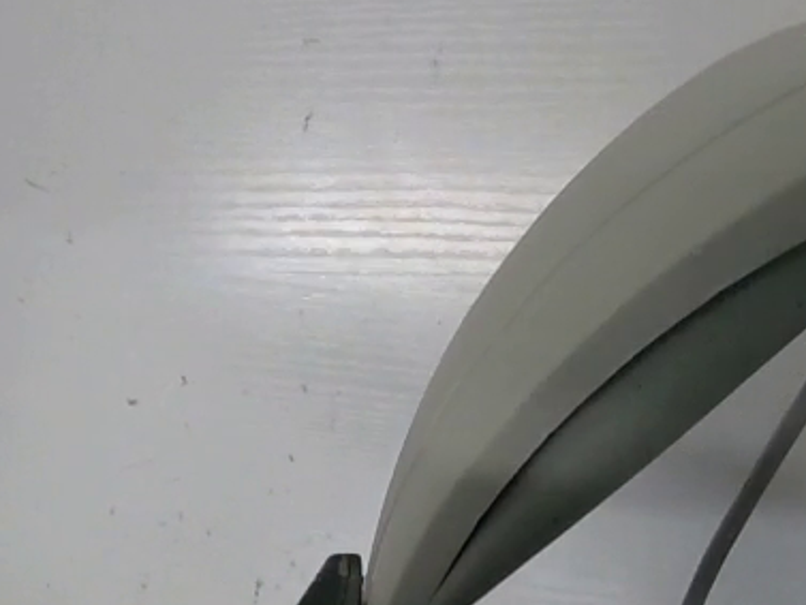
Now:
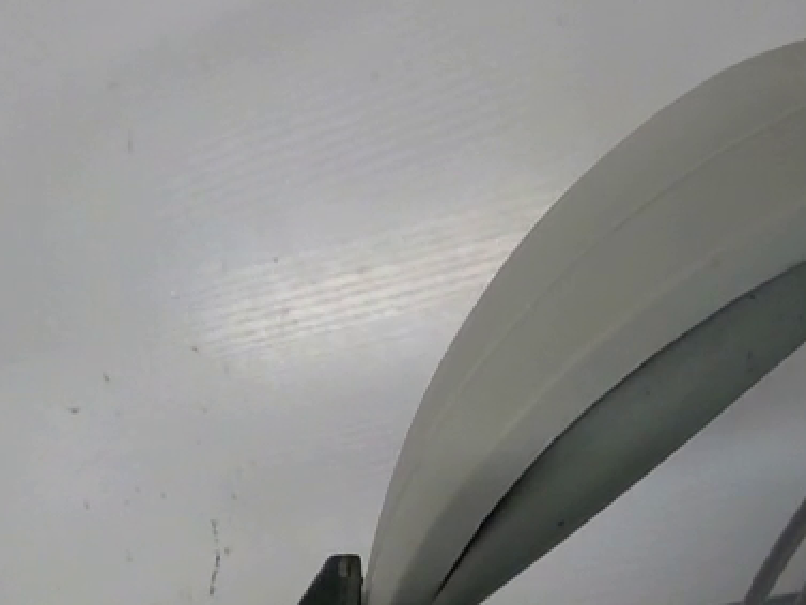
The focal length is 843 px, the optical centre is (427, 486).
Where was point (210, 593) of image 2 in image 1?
out of view
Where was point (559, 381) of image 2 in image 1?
moved
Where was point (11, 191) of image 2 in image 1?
[140, 121]
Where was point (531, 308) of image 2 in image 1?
moved
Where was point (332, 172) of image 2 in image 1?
hidden
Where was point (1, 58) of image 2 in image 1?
out of view
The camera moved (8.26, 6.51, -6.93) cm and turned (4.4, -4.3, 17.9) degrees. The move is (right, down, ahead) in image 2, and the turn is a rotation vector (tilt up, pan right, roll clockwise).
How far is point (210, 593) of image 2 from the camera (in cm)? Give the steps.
Match in image 1: out of view, so can't triangulate
Estimated depth: about 43.2 cm
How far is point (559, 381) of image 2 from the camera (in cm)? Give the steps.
Match in image 1: it moved, so can't triangulate
Estimated depth: about 8.8 cm
